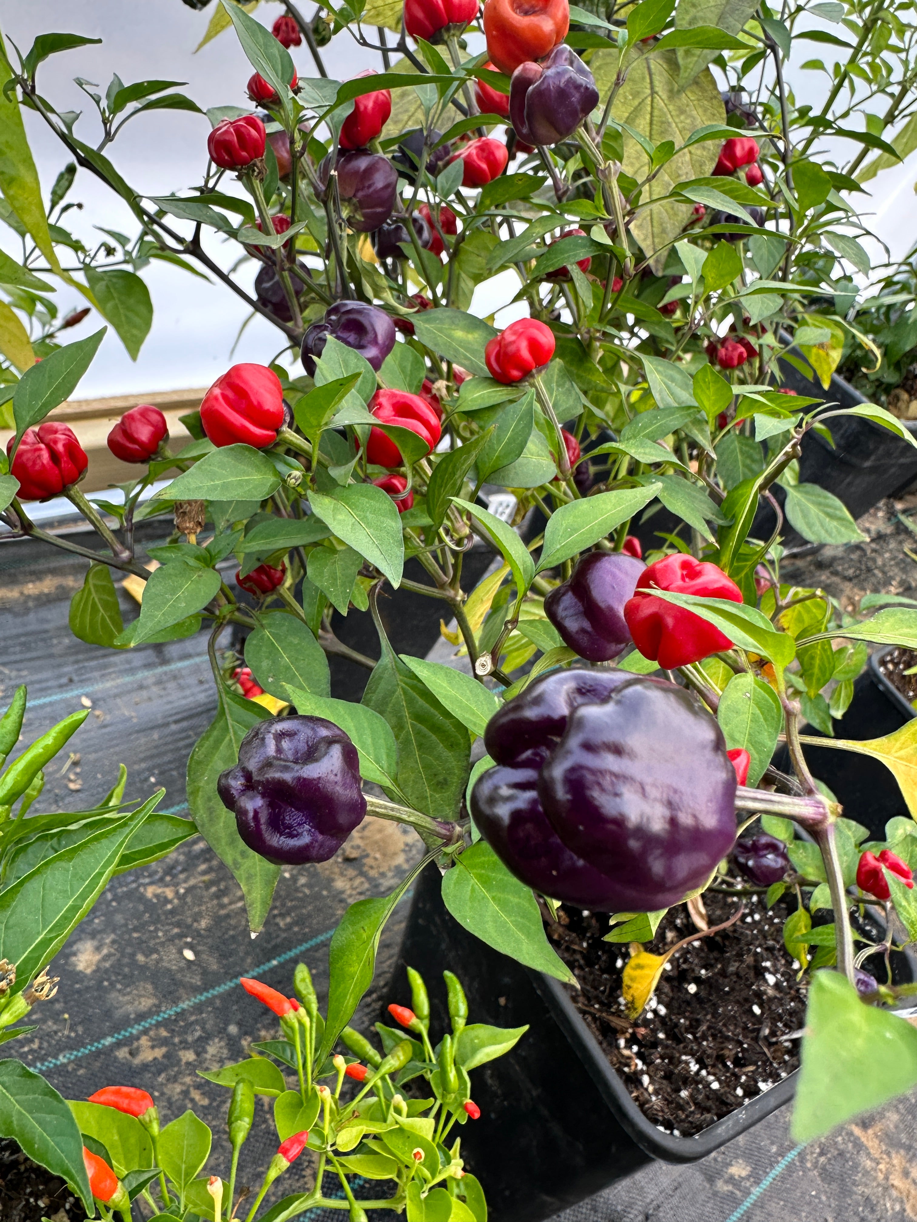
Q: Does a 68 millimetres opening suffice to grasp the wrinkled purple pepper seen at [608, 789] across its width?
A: yes
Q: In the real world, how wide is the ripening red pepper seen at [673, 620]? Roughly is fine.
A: roughly 20 millimetres
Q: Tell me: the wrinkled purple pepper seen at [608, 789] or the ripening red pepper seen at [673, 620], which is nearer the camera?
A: the wrinkled purple pepper
